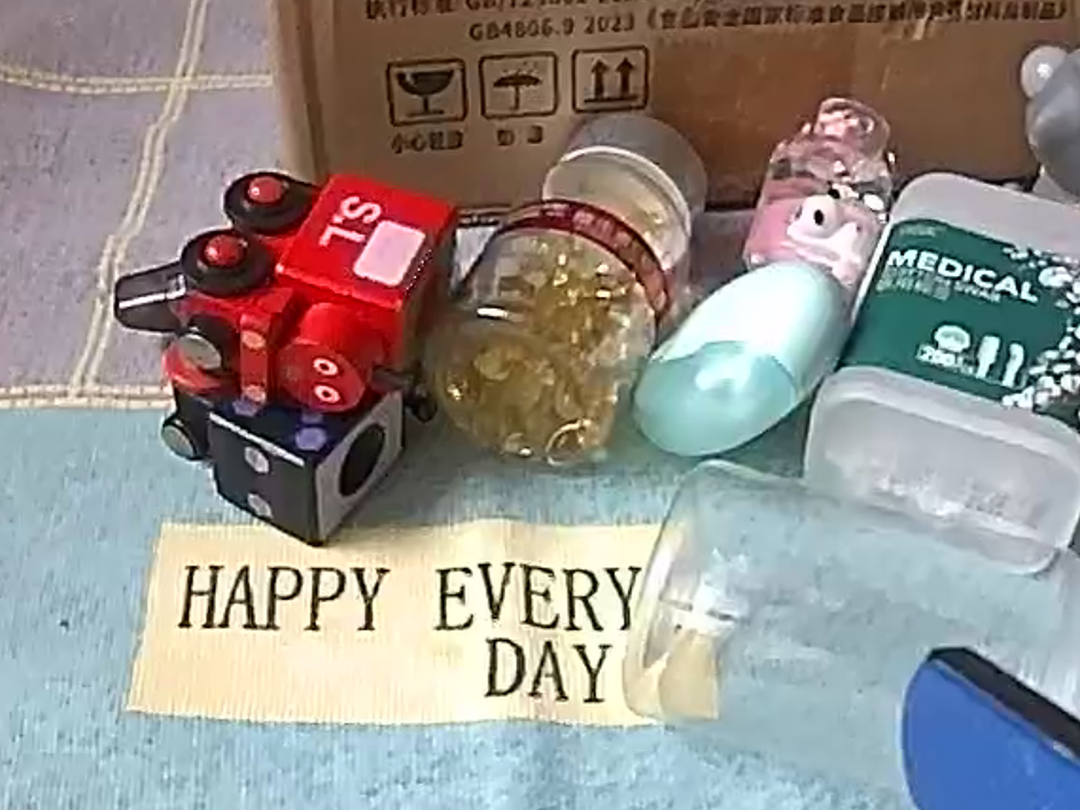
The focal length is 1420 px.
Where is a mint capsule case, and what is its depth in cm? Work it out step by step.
Pixel: (740, 362)
Opposite edges: (657, 447), (830, 274)
Span in pixels = √((830 - 657)² + (447 - 274)²) = 245 px
Actual span ≈ 5.3 cm
Depth = focal length × actual span / span in pixels = 1420 × 5.3 / 245 = 30.7 cm
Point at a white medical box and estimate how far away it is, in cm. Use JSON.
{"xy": [976, 362], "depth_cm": 28.3}
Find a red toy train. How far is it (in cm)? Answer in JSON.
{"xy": [305, 324], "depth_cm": 28.9}
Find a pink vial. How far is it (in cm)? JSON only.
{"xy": [825, 192], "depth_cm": 34.7}
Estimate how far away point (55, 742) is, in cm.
27.0
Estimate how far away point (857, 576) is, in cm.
28.8
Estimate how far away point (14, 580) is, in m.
0.303
